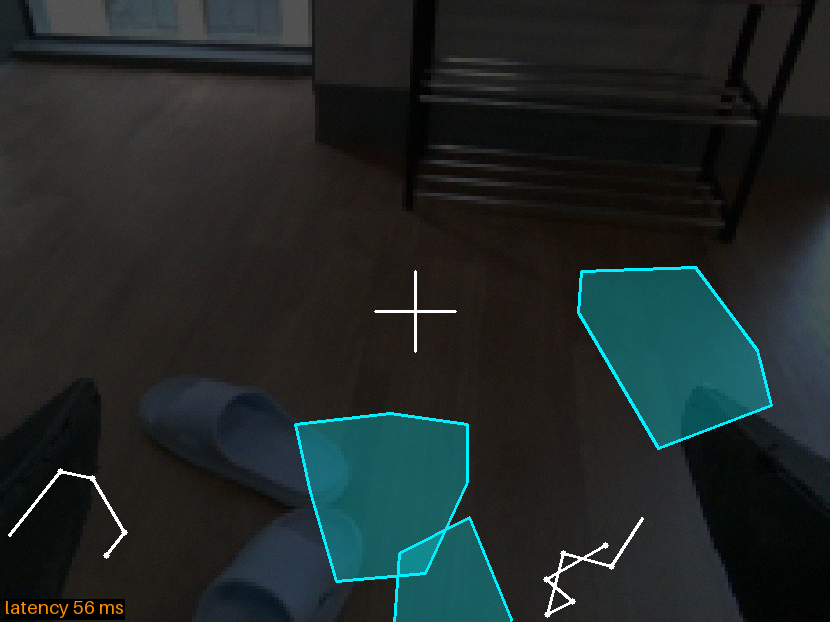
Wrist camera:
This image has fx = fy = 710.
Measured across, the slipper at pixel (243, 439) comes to 93 millimetres.
